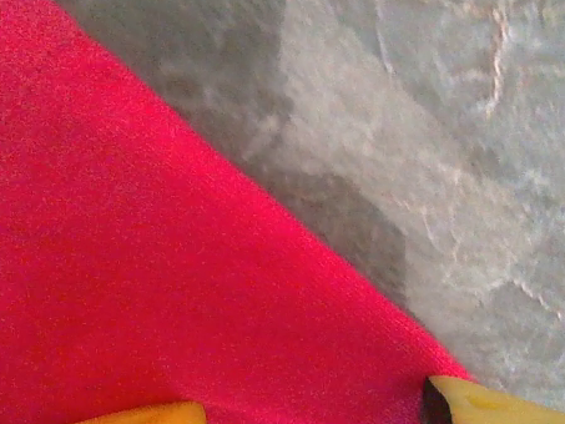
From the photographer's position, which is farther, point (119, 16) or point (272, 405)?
point (272, 405)

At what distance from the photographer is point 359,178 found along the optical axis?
84mm

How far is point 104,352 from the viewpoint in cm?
8.1

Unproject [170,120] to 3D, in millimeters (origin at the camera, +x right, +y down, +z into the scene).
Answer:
(-17, -14, 74)

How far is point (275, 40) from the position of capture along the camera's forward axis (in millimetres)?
75

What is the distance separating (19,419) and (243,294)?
0.139ft

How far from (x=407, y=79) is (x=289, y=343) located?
0.162 ft

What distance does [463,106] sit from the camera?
0.084 metres

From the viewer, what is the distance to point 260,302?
8.3 centimetres

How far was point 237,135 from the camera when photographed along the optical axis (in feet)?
0.256

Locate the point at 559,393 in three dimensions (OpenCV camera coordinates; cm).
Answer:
(6.5, 4.3, 11.1)

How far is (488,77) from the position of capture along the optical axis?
0.083 m

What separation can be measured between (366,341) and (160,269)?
3.9cm

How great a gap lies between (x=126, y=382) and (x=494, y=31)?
8.5cm

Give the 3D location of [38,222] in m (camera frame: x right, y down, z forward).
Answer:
(-0.036, 0.002, 0.073)

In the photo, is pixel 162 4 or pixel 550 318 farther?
pixel 550 318

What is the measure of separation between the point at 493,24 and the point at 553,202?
37 millimetres

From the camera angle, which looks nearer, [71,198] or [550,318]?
[71,198]

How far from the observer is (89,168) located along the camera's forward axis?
2.82 inches

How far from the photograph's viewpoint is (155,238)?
0.077 metres
